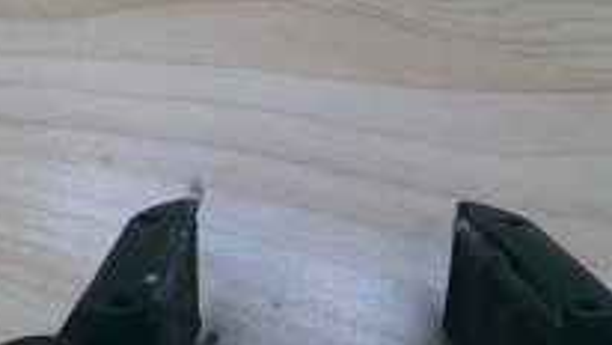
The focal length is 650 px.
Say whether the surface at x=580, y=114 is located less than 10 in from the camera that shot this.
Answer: Yes.
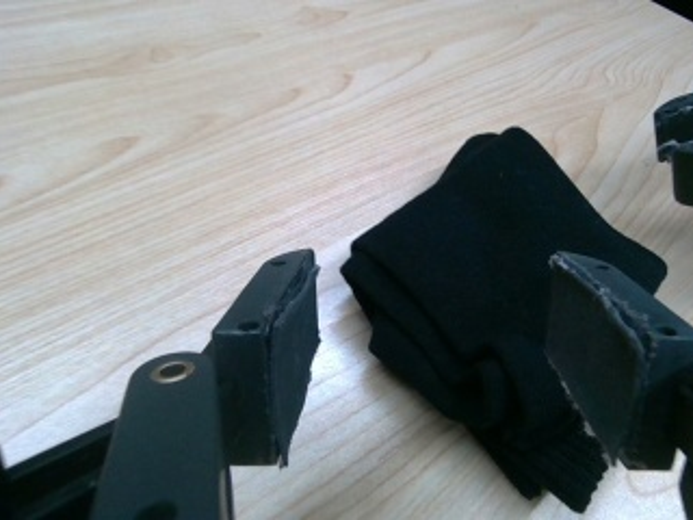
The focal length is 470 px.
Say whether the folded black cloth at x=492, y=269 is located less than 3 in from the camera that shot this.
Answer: No.
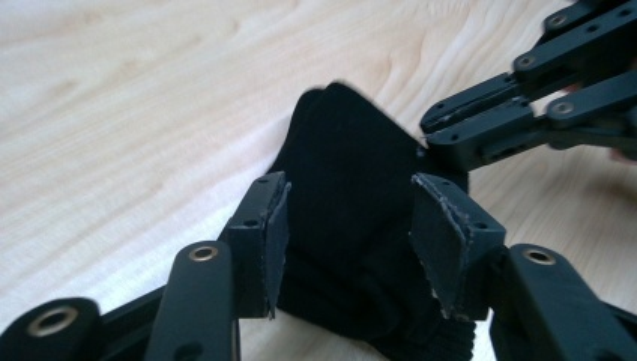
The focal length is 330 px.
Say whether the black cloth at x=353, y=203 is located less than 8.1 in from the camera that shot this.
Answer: Yes.
